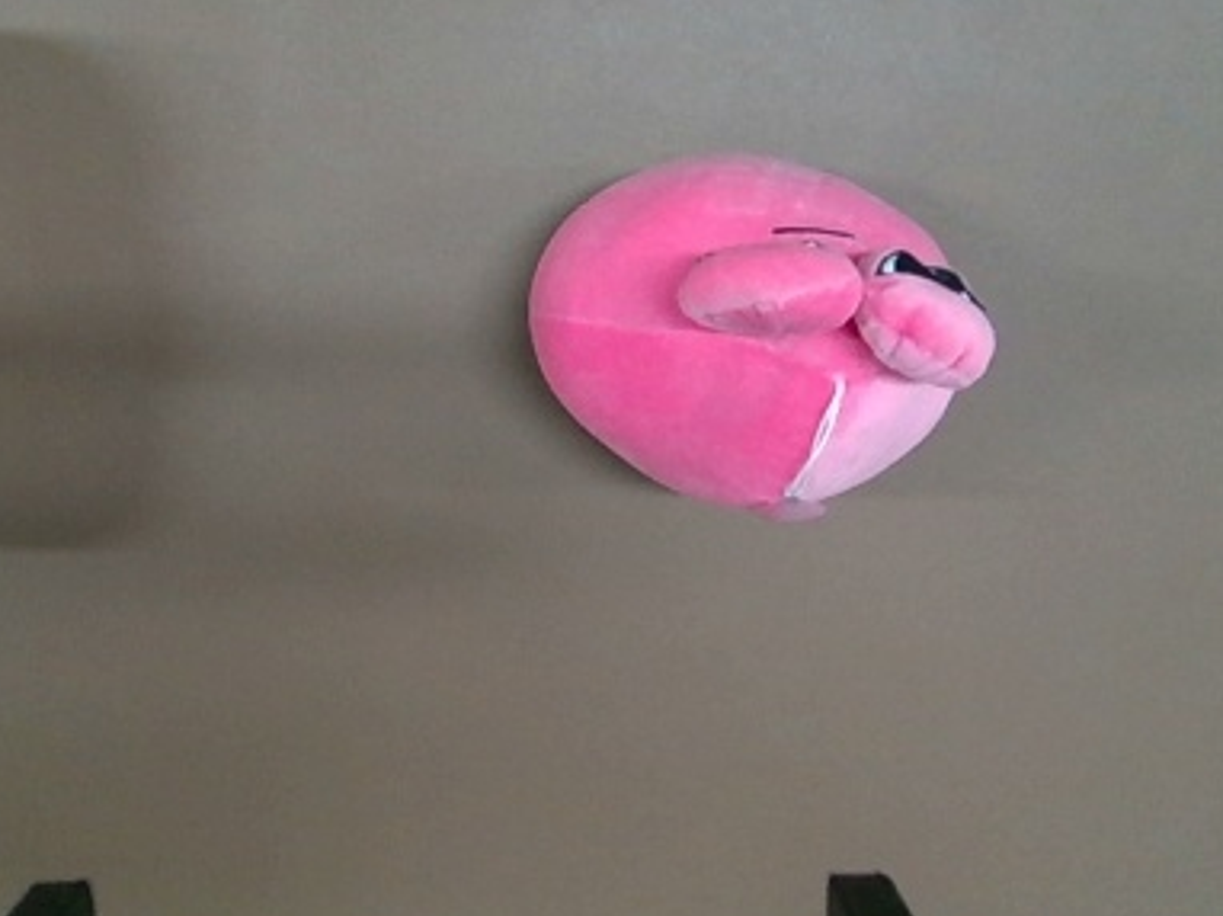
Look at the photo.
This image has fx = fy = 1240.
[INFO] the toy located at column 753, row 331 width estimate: 162 millimeters
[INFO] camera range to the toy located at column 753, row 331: 442 millimeters
